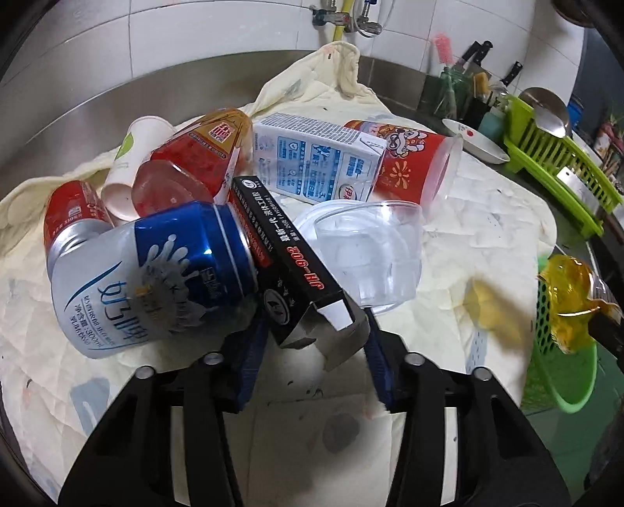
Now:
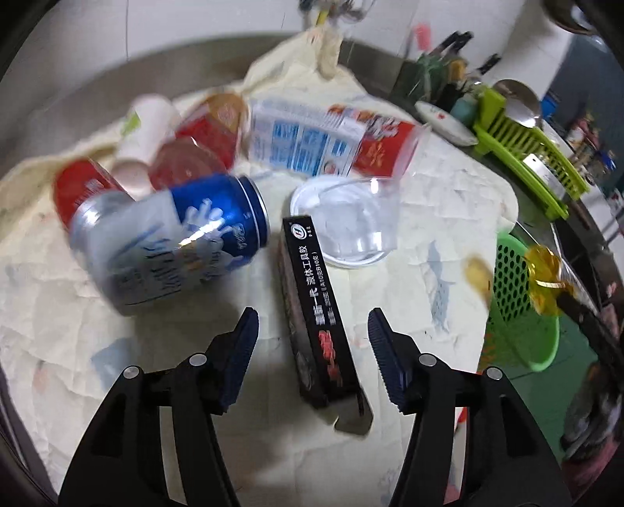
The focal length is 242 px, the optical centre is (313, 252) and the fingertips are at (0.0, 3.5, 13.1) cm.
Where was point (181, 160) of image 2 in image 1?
[162, 186]
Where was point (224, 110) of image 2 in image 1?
[218, 126]
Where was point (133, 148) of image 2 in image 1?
[122, 171]
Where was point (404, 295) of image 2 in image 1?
[434, 348]
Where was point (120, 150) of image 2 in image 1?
[110, 173]
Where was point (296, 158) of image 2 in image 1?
[306, 181]
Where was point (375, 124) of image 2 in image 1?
[398, 139]
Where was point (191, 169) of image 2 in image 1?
[175, 195]
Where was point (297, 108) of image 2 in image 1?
[307, 123]
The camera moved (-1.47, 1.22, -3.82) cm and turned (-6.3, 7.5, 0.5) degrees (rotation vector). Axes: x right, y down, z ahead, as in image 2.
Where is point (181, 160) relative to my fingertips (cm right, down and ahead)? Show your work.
Match in image 1: (162, 186)
Lens distortion: noticeable, but triangulation still works here
With the camera's turn undone = (162, 186) rotated by (6.3, -7.5, -0.5) degrees = (106, 150)
Disparity in x = 106 - 181 = -75 px
Pixels from centre = 106 - 313 = -207 px
Depth = (focal length × move right - pixels from centre × move ahead) / disparity = (242 × (-1.47) - (-207) × (-3.82)) / (-75) = (-355.74 - 790.74) / (-75) = -1146.48 / (-75) = 15.3 cm
Right of the camera ≈ -10.0 cm
Down from the camera ≈ -6.9 cm
Offset = (right, down, depth) - fingertips = (-10.0, -6.9, 15.3) - (0.0, 3.5, 13.1) = (-10.0, -10.4, 2.2) cm
Between the fingers? no
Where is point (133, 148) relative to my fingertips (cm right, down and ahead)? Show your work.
Match in image 1: (122, 171)
Lens distortion: too large to triangulate
Estimated depth ≈ 14.7 cm
Right of the camera ≈ -15.2 cm
Down from the camera ≈ -8.7 cm
Offset = (right, down, depth) - fingertips = (-15.2, -8.7, 14.7) - (0.0, 3.5, 13.1) = (-15.2, -12.2, 1.6) cm
Between the fingers? no
